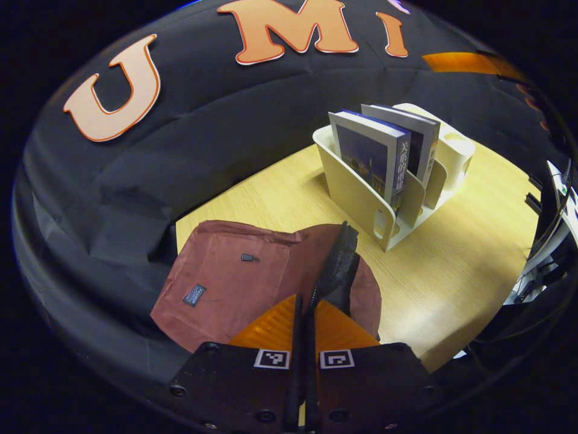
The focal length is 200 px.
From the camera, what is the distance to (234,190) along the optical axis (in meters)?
0.629

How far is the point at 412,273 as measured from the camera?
0.298 metres

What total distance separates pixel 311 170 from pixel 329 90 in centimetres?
31.6

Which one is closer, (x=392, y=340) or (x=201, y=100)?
(x=392, y=340)

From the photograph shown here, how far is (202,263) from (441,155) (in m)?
0.600

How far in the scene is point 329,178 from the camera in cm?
43.3

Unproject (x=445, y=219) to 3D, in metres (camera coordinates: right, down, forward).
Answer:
(0.359, 0.005, 0.337)

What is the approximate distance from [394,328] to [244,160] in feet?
2.059

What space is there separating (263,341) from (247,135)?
560mm

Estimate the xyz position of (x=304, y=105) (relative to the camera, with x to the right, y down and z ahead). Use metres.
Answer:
(0.045, -0.388, 0.500)

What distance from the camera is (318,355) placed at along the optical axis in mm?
67

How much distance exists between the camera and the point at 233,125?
460 mm

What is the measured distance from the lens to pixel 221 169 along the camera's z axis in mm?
559

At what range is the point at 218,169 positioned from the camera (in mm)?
551

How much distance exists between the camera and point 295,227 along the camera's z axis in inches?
18.29

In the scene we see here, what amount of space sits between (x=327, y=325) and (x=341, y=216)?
0.375 meters

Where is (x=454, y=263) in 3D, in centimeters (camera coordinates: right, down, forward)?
(33.5, 10.7, 27.2)

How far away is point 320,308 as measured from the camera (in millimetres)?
116

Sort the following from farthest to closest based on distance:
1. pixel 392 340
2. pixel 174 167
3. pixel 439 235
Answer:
pixel 174 167, pixel 439 235, pixel 392 340

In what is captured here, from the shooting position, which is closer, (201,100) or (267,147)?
(201,100)

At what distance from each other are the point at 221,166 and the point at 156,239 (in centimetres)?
35.1

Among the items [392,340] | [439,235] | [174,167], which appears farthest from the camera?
[174,167]

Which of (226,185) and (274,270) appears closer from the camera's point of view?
(274,270)
